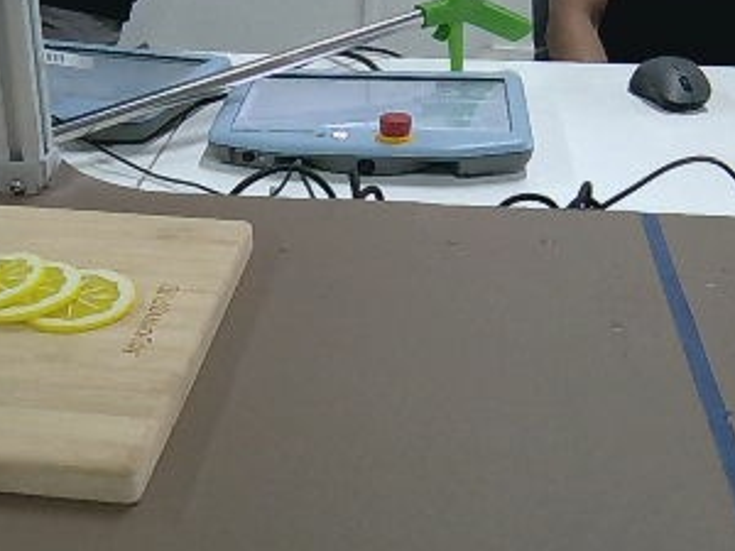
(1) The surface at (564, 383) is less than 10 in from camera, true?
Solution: no
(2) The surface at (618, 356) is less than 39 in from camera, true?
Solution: yes
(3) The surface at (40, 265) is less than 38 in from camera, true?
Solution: yes
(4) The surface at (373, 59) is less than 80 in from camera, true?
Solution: yes
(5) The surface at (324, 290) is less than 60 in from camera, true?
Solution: yes
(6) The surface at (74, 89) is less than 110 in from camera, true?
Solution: yes
